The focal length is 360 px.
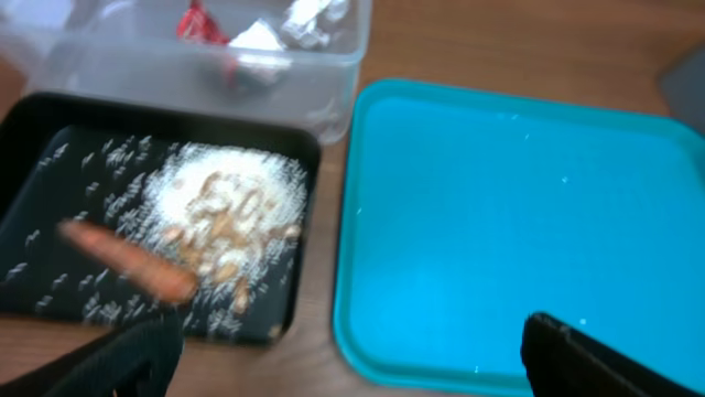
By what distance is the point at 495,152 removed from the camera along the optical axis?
0.383m

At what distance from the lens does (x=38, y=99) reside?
0.316 metres

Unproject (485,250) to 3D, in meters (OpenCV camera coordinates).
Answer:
(0.122, 0.048, 0.332)

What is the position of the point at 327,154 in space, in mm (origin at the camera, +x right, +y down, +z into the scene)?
(-26, -45, 364)

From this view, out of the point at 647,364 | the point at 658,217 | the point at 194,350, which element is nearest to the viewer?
the point at 194,350

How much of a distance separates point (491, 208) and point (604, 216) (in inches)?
4.79

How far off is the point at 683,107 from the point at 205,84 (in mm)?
549

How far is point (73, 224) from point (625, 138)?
57.1cm

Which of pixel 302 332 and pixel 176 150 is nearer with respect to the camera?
pixel 302 332

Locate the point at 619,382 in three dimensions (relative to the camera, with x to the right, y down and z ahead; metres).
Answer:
(0.047, 0.032, 0.062)

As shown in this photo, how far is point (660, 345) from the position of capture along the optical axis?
1.021 ft

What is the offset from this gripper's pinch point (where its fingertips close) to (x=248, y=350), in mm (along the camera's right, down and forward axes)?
(-81, 83, 181)

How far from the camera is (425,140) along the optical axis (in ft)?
1.249

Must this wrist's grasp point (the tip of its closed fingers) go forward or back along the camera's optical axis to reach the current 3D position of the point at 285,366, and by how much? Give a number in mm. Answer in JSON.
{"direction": "forward", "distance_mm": 180}

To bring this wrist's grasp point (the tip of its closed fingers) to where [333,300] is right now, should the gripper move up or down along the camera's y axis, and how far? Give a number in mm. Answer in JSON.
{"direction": "down", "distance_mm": 51}

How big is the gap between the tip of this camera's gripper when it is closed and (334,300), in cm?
21.3

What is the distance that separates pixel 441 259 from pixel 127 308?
0.862 ft

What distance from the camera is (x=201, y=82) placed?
1.022 feet

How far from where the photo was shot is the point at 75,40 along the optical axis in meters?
0.275

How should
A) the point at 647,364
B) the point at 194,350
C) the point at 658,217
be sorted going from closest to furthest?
1. the point at 194,350
2. the point at 647,364
3. the point at 658,217

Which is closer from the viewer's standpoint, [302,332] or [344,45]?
[302,332]

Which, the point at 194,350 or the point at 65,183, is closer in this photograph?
the point at 194,350

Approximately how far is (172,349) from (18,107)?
0.349m

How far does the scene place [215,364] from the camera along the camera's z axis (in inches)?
10.63

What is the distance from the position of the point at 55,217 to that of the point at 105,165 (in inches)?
2.31

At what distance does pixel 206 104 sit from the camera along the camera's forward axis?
13.59 inches

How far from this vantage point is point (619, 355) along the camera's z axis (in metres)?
0.069
